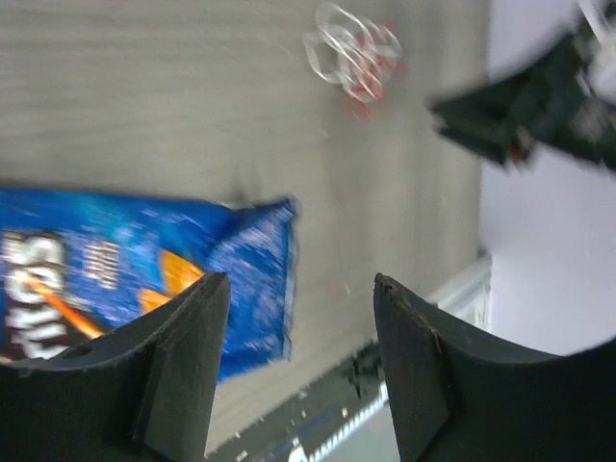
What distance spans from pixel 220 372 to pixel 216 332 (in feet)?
0.76

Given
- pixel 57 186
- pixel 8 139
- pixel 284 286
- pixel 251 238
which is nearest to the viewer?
pixel 8 139

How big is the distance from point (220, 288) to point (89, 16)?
0.23m

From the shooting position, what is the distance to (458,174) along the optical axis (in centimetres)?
60.3

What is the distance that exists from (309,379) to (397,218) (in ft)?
0.78

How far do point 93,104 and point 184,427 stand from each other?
0.786 feet

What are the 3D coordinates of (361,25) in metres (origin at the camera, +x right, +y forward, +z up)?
(0.056, 0.402, 0.223)

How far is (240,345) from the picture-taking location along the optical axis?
0.35m

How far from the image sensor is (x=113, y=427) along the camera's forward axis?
61 mm

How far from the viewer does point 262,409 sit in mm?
414

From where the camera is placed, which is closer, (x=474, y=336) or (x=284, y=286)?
(x=474, y=336)

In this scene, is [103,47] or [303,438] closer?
[103,47]

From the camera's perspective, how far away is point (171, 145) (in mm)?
293

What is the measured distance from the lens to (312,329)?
1.452ft

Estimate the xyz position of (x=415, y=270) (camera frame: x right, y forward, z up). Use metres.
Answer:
(0.161, 0.571, -0.057)

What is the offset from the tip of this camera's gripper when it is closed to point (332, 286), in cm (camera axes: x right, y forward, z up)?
(3.1, 30.3, -4.5)

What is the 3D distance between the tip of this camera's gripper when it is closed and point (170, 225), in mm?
162

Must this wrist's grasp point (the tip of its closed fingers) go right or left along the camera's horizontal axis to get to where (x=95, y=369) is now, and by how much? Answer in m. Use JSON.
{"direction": "left", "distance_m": 0.027}

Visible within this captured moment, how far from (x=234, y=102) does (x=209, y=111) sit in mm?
25

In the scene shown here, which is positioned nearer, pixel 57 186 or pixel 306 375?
pixel 57 186

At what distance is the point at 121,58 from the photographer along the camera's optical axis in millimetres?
259

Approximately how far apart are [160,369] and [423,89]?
50.6 centimetres

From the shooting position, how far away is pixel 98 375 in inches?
2.11

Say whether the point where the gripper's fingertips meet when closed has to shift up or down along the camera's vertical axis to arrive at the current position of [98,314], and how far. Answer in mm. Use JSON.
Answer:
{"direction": "down", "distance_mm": 38}

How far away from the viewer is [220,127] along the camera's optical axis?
318 mm

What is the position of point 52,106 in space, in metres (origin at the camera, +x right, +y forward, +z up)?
(-0.164, 0.238, 0.081)

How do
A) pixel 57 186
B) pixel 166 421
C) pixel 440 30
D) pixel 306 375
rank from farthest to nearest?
pixel 440 30 > pixel 306 375 > pixel 57 186 > pixel 166 421
